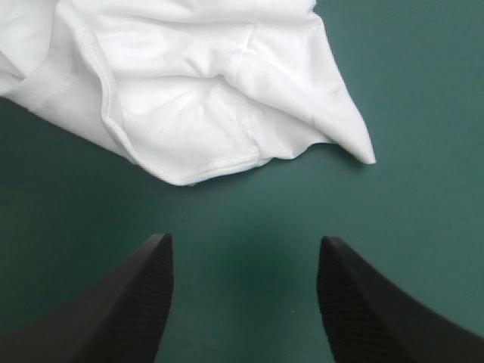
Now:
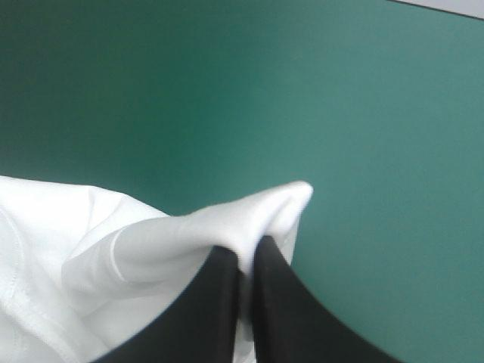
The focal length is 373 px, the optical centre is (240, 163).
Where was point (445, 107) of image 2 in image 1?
[453, 16]
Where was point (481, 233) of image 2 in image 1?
[476, 123]
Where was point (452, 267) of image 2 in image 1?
[450, 151]
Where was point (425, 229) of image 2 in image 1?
[429, 120]
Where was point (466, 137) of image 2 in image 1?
[469, 42]
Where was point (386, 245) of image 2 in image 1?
[396, 134]
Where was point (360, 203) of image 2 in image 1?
[375, 100]
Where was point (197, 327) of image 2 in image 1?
on the gripper
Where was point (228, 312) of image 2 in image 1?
on the gripper
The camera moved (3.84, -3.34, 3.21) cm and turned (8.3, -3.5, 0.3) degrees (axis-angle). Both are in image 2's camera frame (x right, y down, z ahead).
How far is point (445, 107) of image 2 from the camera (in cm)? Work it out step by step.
Same point in image 1: (453, 16)
Lens distortion: small
With the camera's turn undone = (453, 16) rotated by (-8.3, 3.5, -0.3) degrees = (473, 70)
Disparity in y = 70 - 107 = -37 px
Pixels from centre = 70 - 163 = -93 px
Depth = (focal length * move down - pixels from centre * move ahead) / disparity = (373 * (-3.34) - (-93) * 3.21) / (-37) = (-1245.82 - (-298.53)) / (-37) = -947.29 / (-37) = 25.6 cm
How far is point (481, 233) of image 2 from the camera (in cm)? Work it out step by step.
Same point in image 1: (476, 123)
Lens distortion: small
With the camera's turn undone = (476, 123) rotated by (-8.3, 3.5, -0.3) degrees = (508, 175)
Disparity in y = 175 - 233 = -58 px
Pixels from centre = 175 - 163 = 12 px
Depth = (focal length * move down - pixels from centre * move ahead) / disparity = (373 * (-3.34) - 12 * 3.21) / (-58) = (-1245.82 - 38.52) / (-58) = -1284.34 / (-58) = 22.1 cm
